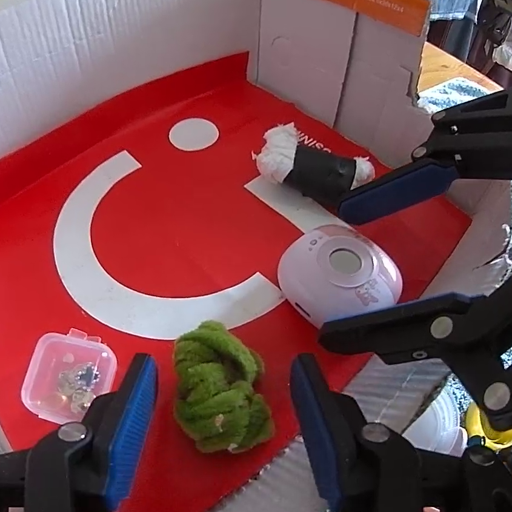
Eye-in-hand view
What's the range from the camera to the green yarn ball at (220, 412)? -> 10.9 centimeters
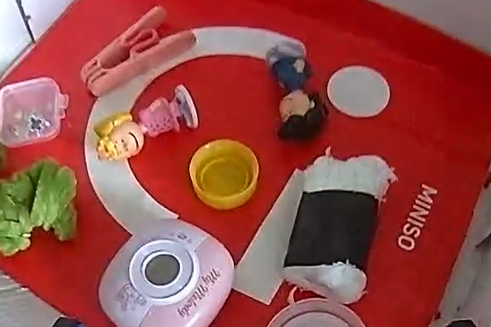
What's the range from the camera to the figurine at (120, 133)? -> 22.4 centimeters
